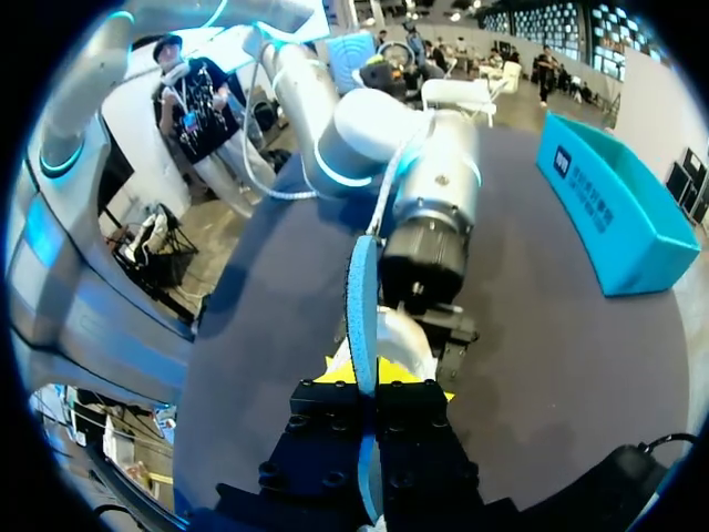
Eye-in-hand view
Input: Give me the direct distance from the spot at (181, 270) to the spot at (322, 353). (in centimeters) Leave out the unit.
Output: 211.5
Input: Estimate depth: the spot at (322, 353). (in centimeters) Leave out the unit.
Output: 25.8
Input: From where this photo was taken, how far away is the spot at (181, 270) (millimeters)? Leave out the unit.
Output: 1588
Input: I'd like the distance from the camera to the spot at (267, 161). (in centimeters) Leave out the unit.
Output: 199.4
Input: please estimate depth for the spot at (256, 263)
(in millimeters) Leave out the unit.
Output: 359
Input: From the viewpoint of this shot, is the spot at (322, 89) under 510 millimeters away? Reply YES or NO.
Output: YES
